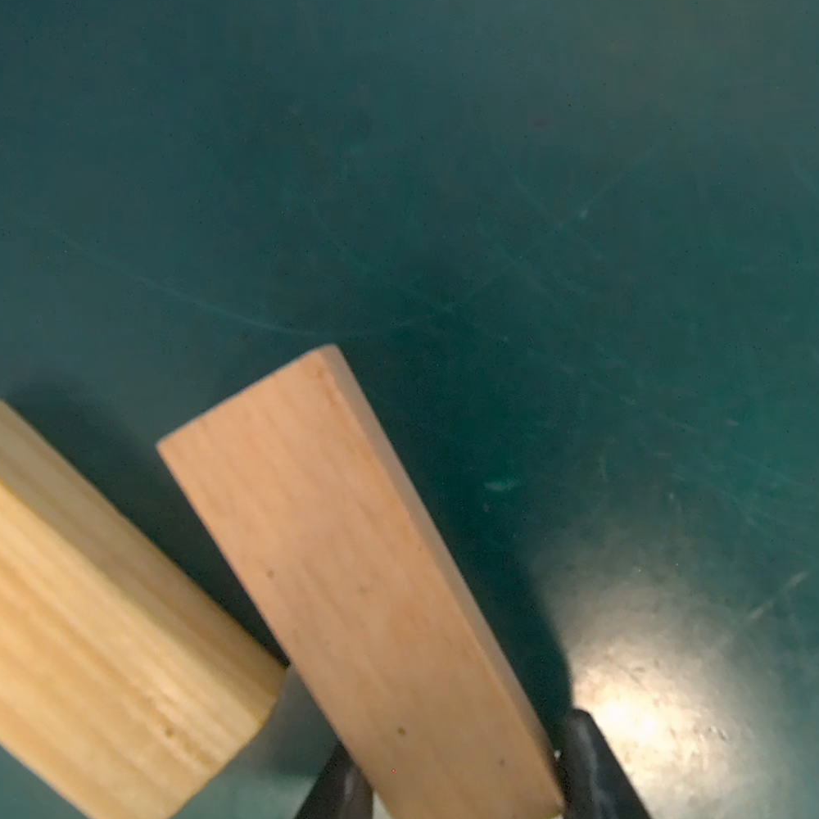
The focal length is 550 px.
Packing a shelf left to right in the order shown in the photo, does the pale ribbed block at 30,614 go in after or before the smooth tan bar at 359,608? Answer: Before.
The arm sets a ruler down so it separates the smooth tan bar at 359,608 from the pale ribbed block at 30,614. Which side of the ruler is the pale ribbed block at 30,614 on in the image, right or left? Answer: Left.
